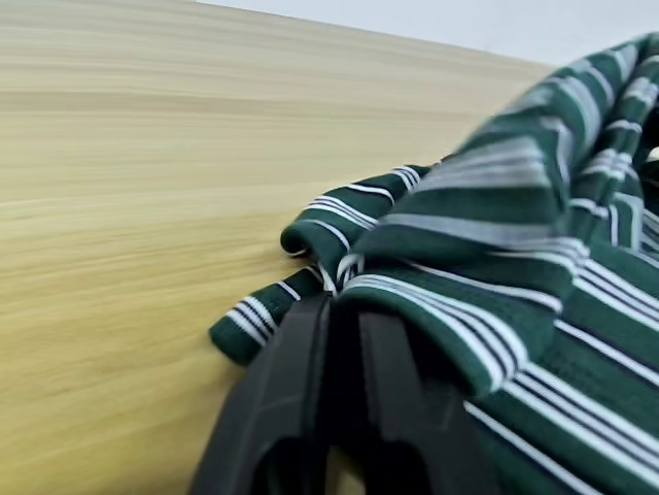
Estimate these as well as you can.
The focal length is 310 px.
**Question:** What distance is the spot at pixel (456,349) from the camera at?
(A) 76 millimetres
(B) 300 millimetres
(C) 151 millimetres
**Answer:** (A)

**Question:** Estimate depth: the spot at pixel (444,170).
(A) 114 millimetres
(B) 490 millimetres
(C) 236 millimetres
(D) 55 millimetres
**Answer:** (A)

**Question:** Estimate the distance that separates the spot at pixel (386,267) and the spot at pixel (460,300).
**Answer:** 24 millimetres

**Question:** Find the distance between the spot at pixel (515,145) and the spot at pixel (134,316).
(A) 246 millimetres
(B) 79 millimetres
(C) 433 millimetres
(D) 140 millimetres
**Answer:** (D)

